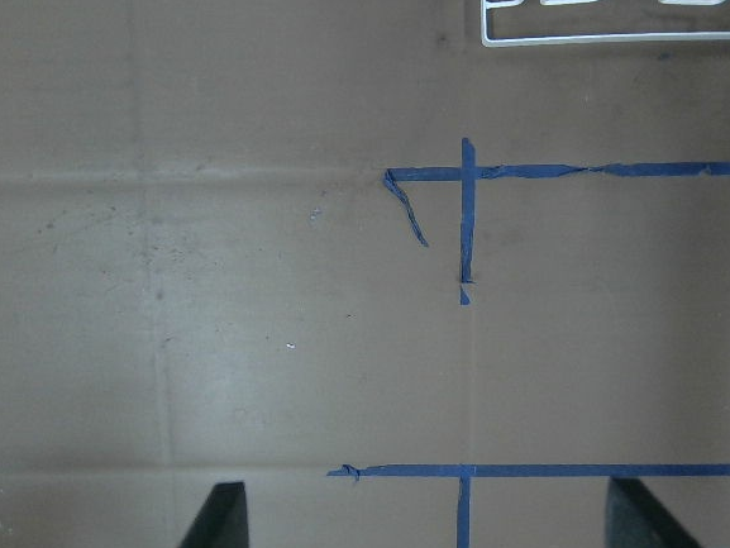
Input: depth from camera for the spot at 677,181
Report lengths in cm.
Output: 44.2 centimeters
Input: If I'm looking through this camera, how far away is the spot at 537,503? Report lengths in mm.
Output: 482 millimeters
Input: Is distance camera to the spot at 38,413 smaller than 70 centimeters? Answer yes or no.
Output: yes
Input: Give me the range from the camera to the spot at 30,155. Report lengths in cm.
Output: 46.7 centimeters
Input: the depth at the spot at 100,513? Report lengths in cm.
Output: 50.6 centimeters
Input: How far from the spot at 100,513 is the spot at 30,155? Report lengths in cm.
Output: 30.3 centimeters
